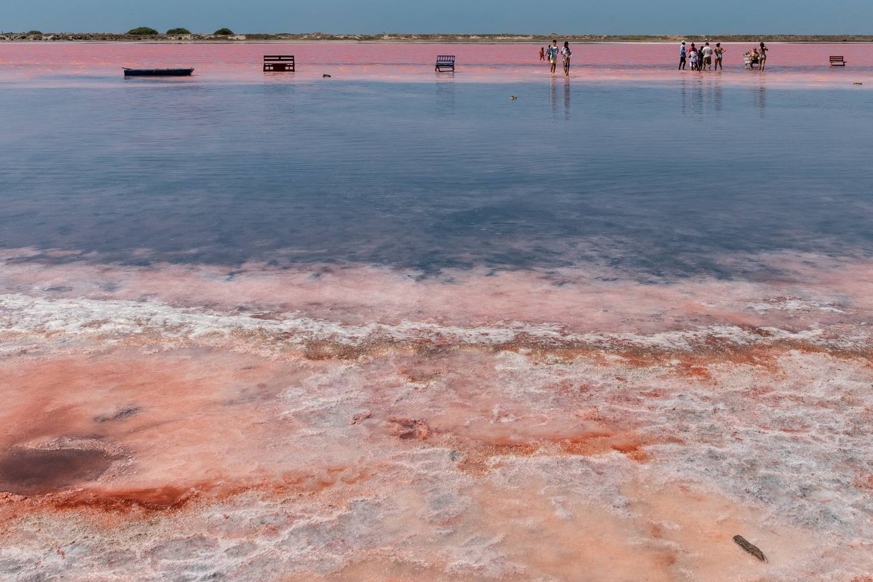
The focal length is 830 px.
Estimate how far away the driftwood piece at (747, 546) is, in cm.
424.2
